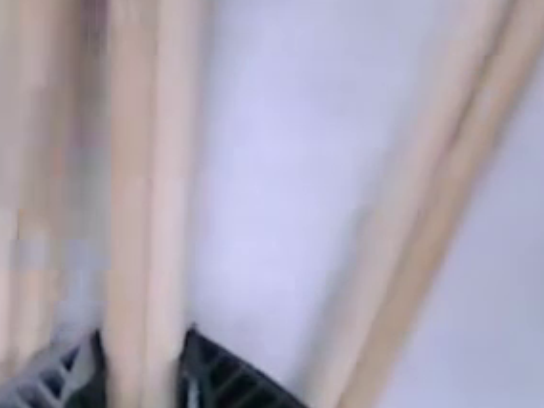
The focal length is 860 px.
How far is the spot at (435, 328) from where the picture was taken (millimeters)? 131 mm
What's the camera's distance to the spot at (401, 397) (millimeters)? 137 mm
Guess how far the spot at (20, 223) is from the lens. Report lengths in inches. 5.7 in
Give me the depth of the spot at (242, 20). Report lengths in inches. 5.3 in
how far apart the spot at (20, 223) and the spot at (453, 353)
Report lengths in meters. 0.073 m
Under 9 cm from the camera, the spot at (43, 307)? No
